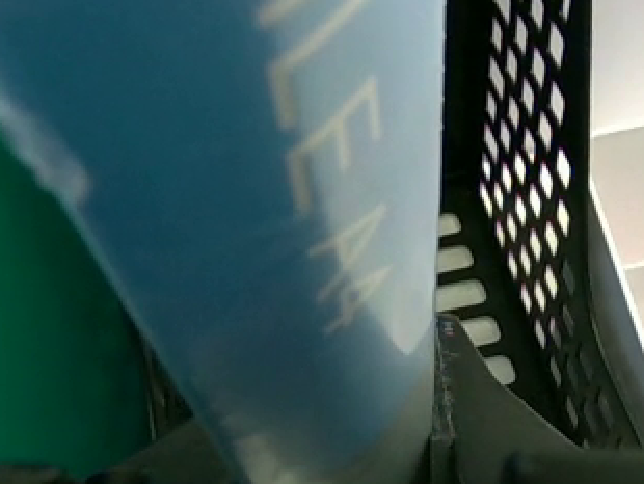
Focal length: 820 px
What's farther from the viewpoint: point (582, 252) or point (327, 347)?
point (582, 252)
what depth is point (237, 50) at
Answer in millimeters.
46 millimeters
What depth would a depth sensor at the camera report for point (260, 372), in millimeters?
69 millimeters
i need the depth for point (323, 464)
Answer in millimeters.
85 millimeters
